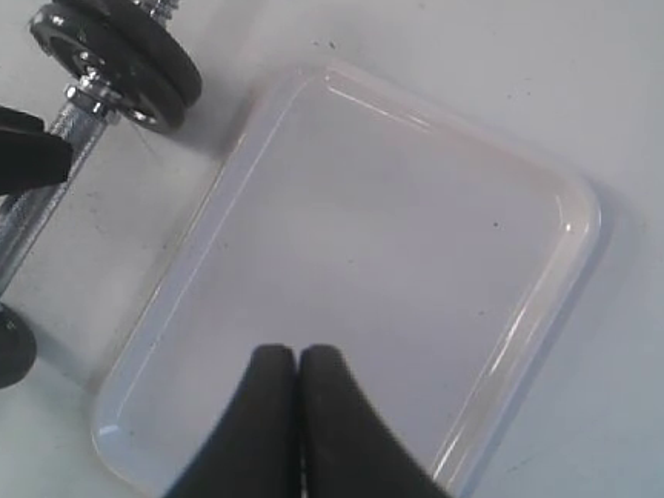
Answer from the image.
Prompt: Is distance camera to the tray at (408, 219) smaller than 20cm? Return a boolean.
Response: false

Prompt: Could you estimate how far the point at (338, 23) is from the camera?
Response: 46.7cm

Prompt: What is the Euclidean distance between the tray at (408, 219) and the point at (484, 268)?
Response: 5.1cm

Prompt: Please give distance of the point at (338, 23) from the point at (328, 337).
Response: 19.2cm

